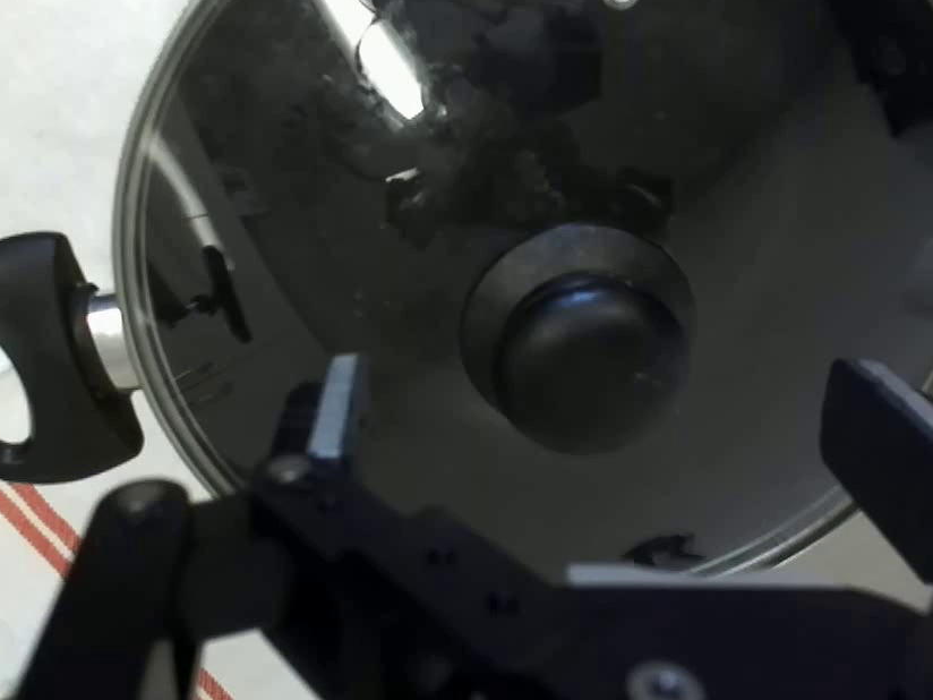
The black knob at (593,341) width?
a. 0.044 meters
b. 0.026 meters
a
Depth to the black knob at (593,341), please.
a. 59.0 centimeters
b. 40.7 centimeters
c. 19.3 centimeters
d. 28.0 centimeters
c
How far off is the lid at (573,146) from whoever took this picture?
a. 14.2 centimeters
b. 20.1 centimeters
b
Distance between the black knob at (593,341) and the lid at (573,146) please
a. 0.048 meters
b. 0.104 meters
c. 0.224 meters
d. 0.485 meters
a
